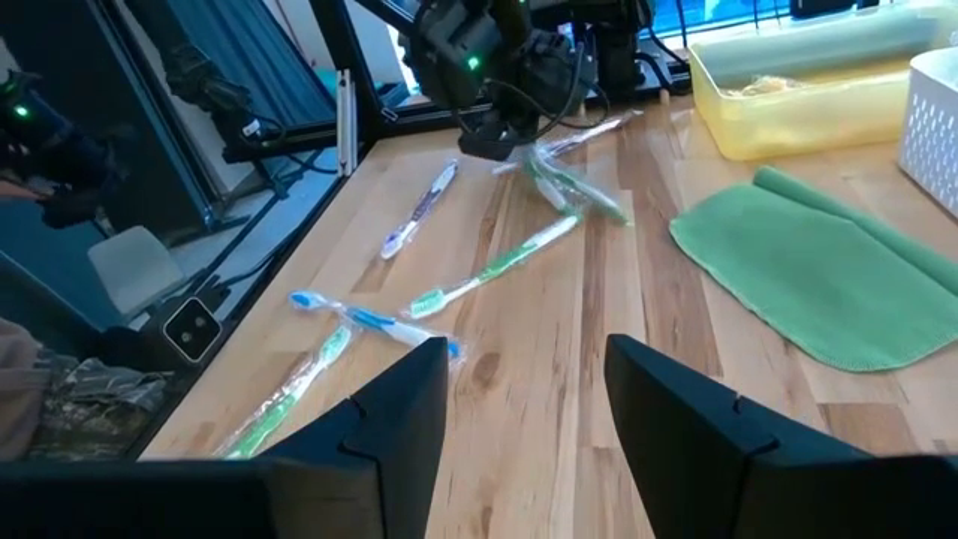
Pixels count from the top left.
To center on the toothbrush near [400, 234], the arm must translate left.
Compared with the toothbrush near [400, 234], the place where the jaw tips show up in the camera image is lower.
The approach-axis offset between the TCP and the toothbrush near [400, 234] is 37.7 cm.
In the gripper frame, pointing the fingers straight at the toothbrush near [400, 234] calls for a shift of 10.1 cm left and 8.5 cm down.
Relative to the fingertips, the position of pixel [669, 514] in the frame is lower.
